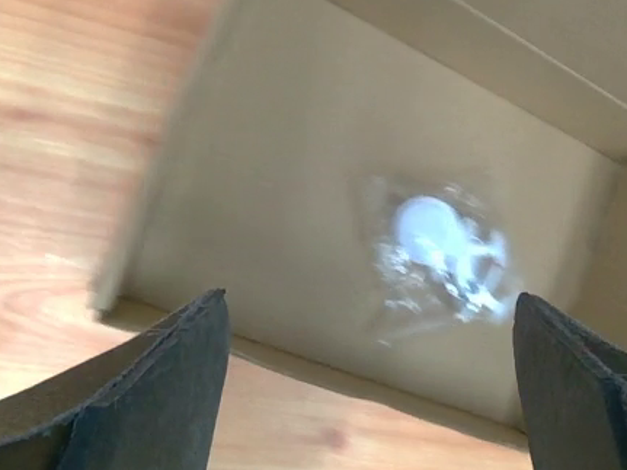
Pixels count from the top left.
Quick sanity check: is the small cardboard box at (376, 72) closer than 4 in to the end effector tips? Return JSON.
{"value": false}

